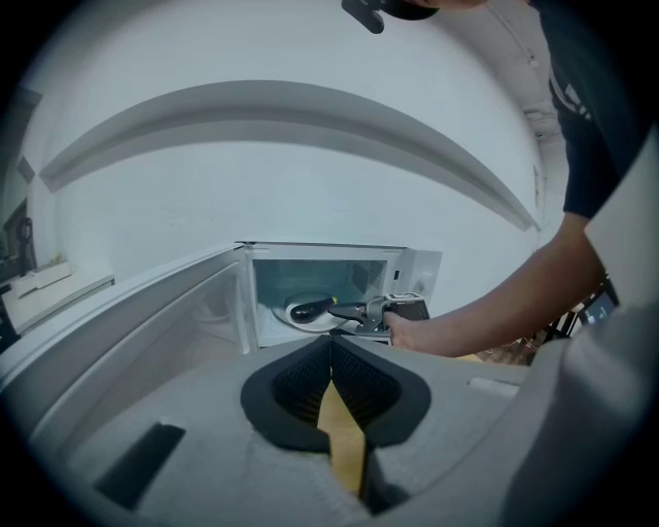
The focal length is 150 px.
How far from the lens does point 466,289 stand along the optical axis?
38.23 inches

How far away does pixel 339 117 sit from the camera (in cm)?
51.2

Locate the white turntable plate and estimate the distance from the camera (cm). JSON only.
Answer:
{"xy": [320, 323], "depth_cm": 37.8}

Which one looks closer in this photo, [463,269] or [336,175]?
[336,175]

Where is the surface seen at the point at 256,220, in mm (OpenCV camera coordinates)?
(-281, -159, 550)

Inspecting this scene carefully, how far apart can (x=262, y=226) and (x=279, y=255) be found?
0.36 m

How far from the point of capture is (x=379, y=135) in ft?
1.89

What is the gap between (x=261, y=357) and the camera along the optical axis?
73 mm

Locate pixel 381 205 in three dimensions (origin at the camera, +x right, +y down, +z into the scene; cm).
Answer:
(22.8, -25.6, 65.5)

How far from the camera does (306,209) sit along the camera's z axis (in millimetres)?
584

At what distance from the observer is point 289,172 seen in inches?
21.13

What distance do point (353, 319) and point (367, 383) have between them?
8.82 inches

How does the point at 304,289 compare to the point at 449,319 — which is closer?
the point at 449,319

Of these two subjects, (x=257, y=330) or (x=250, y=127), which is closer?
(x=257, y=330)

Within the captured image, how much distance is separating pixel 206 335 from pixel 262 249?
16.0 cm

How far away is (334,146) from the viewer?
1.804 ft

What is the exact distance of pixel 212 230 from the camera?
51.4cm

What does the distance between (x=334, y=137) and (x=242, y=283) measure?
0.65 meters
